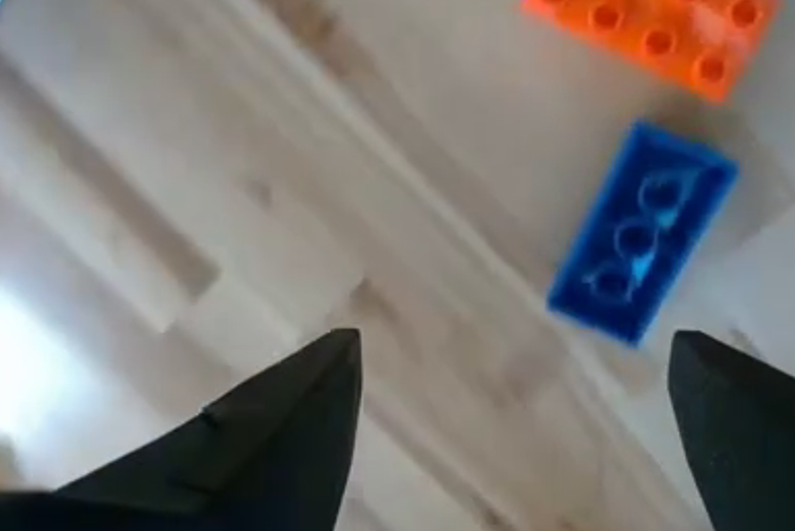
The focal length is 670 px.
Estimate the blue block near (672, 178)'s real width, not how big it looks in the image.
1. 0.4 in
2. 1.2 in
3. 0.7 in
2.
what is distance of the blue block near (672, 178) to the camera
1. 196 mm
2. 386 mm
1.
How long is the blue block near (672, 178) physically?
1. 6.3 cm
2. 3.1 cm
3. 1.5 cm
1.
